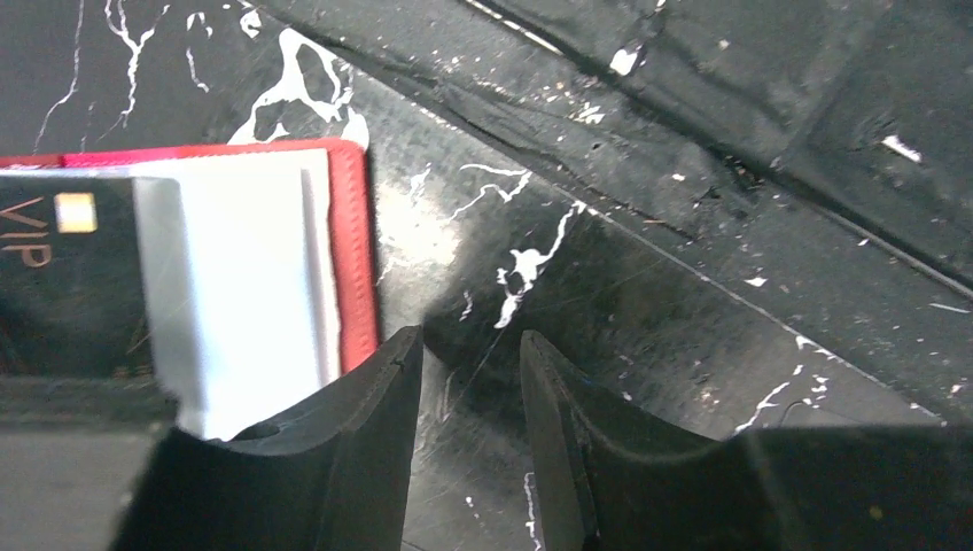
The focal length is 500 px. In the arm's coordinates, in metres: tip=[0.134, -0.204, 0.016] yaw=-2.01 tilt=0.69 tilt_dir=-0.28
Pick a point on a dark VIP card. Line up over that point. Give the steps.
Dark VIP card: at (72, 301)
Going straight down, the gripper lands at: (471, 334)
Error right in the picture: about -0.116 m
Error up in the picture: about 0.012 m
Picture right, in the arm's axes = (cos(yaw), sin(yaw)) = (cos(-2.01), sin(-2.01)) = (-0.425, -0.905)
Picture up, in the arm's axes = (-sin(yaw), cos(yaw)) = (0.905, -0.425)
Move = error right * picture right + error up * picture up = -0.116 * (-0.425, -0.905) + 0.012 * (0.905, -0.425) = (0.060, 0.100) m
Target = tip + move = (0.134, -0.204) + (0.060, 0.100) = (0.194, -0.104) m
Length of the move = sqrt(0.060^2 + 0.100^2) = 0.117 m
Lined up before the move (within 0.02 m)? 0.117 >= 0.02, so no
